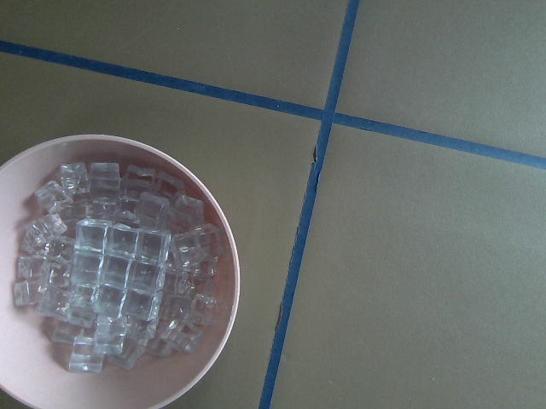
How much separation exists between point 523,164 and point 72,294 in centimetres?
41.6

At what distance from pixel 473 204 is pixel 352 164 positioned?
0.396 feet

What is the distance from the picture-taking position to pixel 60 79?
1.192ft

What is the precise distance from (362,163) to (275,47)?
134 millimetres

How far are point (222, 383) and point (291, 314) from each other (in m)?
0.092

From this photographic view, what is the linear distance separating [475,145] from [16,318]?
426mm

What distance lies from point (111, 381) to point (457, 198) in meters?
0.343

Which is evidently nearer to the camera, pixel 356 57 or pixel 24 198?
pixel 24 198

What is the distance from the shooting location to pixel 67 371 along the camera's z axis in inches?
12.39

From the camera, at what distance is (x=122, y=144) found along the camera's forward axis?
0.275m

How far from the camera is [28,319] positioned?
32.2cm

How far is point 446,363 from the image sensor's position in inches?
14.82

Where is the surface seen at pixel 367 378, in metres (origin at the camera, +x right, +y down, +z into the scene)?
(0.089, 0.168, 0.376)

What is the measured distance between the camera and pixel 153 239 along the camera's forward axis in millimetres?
313

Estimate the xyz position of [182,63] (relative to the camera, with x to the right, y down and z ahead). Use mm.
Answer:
(-84, -129, 364)

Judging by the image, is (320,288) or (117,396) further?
(320,288)

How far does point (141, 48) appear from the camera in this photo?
14.30 inches

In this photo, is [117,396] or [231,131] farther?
[231,131]

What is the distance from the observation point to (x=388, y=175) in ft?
1.213

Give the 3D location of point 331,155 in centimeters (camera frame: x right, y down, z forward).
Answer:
(5.4, -4.5, 36.8)

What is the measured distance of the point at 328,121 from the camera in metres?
0.367
